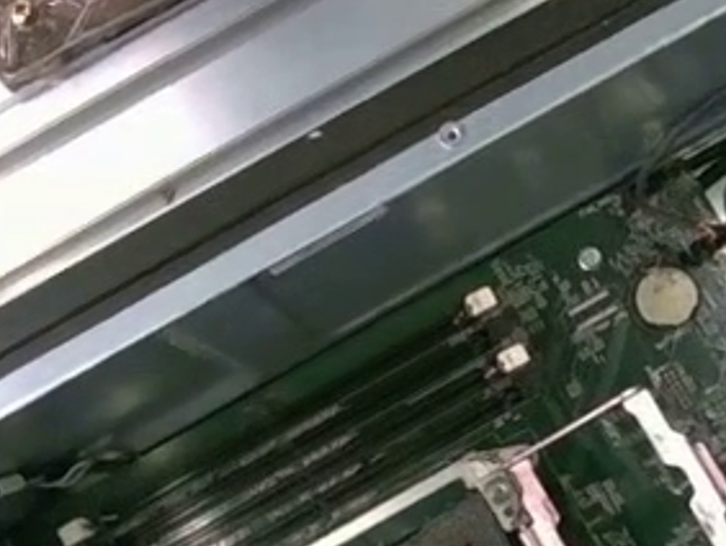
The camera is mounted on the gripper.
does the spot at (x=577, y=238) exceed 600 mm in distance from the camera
no
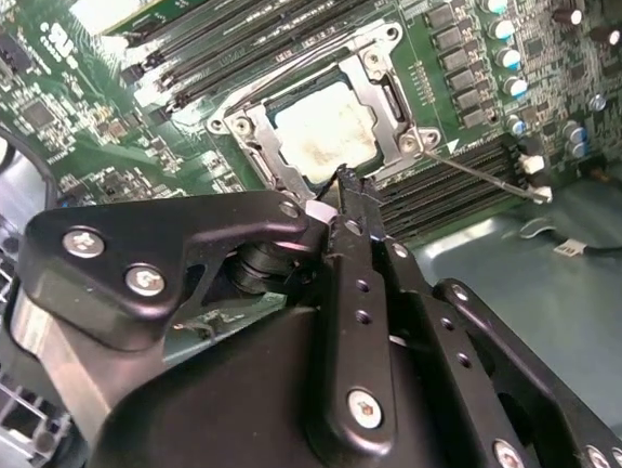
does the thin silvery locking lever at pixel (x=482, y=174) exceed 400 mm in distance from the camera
no
